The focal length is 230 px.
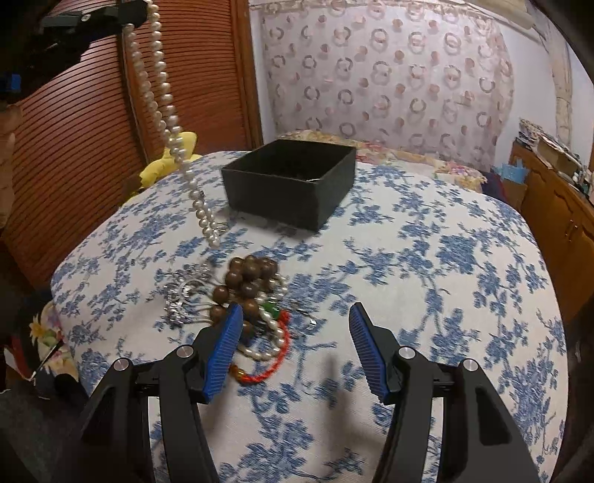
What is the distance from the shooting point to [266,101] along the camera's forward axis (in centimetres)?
196.0

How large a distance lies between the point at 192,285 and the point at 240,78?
135.2 centimetres

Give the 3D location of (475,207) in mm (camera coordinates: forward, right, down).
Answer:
(258, 267, -64)

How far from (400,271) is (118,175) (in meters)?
0.983

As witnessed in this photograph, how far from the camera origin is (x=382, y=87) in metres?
1.482

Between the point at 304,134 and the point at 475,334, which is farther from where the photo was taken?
the point at 304,134

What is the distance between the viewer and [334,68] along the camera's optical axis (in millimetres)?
1519

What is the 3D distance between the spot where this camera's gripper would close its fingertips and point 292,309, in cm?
4.3

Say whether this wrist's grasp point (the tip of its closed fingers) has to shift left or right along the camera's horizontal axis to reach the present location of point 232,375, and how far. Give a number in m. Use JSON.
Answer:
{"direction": "left", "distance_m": 0.044}

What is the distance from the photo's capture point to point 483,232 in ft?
0.714

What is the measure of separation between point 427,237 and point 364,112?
197.3cm

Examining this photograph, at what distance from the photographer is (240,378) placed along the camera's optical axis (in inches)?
5.04

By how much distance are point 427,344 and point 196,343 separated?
149mm

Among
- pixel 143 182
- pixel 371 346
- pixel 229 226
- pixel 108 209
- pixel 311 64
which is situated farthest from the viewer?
pixel 311 64

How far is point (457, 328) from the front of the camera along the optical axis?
0.456 feet

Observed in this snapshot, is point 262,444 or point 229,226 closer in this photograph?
point 262,444

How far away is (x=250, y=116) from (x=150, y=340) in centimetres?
147.1

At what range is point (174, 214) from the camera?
295 mm

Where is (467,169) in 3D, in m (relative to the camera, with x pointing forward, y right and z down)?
(1.012, 1.021, -0.484)

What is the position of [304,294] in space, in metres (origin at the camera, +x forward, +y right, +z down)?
(0.182, 0.007, 0.035)

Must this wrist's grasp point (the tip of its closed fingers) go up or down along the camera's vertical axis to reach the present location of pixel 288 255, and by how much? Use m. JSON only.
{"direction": "up", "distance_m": 0.032}

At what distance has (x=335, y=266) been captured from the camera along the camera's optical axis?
20.1 cm

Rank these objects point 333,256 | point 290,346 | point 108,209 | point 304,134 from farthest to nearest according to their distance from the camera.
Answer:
point 304,134, point 108,209, point 333,256, point 290,346

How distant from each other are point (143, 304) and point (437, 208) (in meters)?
0.360

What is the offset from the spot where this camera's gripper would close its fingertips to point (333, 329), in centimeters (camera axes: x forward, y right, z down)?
(2.7, 2.6, 2.0)

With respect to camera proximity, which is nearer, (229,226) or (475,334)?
(475,334)

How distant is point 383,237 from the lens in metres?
0.225
